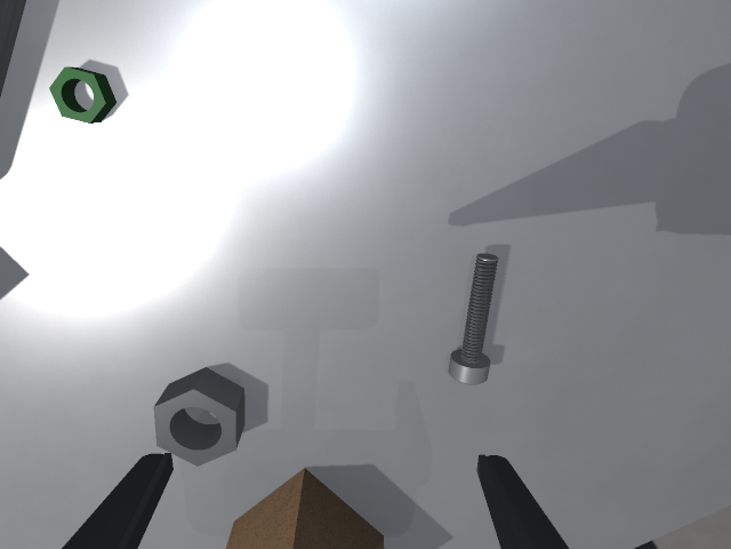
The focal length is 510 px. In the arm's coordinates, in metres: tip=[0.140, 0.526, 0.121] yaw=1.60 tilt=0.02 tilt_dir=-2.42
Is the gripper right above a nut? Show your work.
Nut: at (193, 432)
Spot straight below the gripper: (343, 278)
Gap right in the picture ≈ -0.075 m
Gap up in the picture ≈ -0.083 m
Picture right, in the arm's axes = (cos(yaw), sin(yaw)) = (cos(1.60), sin(1.60)) = (-0.029, 1.000)
Picture up, in the arm's axes = (-sin(yaw), cos(yaw)) = (-1.000, -0.029)
Move = gap right · picture right + gap up · picture up = -0.075 · (-0.029, 1.000) + (-0.083) · (-1.000, -0.029) = (0.085, -0.073) m
Goal = tip + move = (0.140, 0.526) + (0.085, -0.073) = (0.225, 0.453) m
Distance to move = √(0.085² + (-0.073)²) = 0.112 m
Lined up (within 0.02 m)? 0.112 ≥ 0.02, so no
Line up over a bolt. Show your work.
Bolt: at (471, 355)
Spot straight below the gripper: (343, 278)
Gap right in the picture ≈ 0.061 m
Gap up in the picture ≈ -0.033 m
Picture right, in the arm's axes = (cos(yaw), sin(yaw)) = (cos(1.60), sin(1.60)) = (-0.029, 1.000)
Picture up, in the arm's axes = (-sin(yaw), cos(yaw)) = (-1.000, -0.029)
Move = gap right · picture right + gap up · picture up = 0.061 · (-0.029, 1.000) + (-0.033) · (-1.000, -0.029) = (0.031, 0.062) m
Goal = tip + move = (0.140, 0.526) + (0.031, 0.062) = (0.171, 0.588) m
Distance to move = √(0.031² + 0.062²) = 0.069 m
Lined up before moving (within 0.02 m)? 0.069 ≥ 0.02, so no
